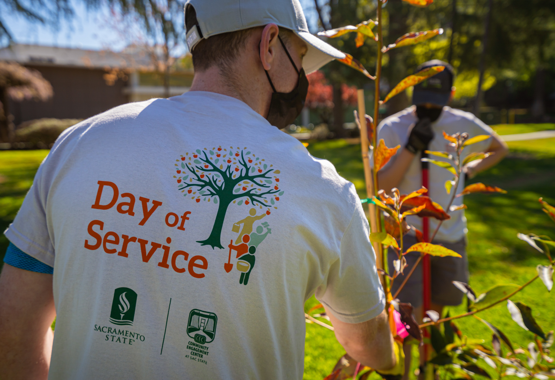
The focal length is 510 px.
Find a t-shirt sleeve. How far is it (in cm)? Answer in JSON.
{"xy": [353, 277], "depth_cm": 80.9}
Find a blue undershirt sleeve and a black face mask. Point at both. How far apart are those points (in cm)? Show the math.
Blue undershirt sleeve: pixel (25, 260), depth ~ 83.4 cm
Black face mask: pixel (287, 100), depth ~ 101.1 cm
Gap across the image ~ 52.6 cm
Depth gap = 101.1 - 83.4 = 17.7 cm
Total distance = sqrt(gap across the image**2 + depth gap**2) = sqrt(52.6**2 + 17.7**2) = 55.5 cm
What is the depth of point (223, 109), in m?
0.822
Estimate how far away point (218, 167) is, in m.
0.771
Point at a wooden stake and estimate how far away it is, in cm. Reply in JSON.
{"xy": [368, 173], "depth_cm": 102.1}
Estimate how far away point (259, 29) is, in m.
0.903
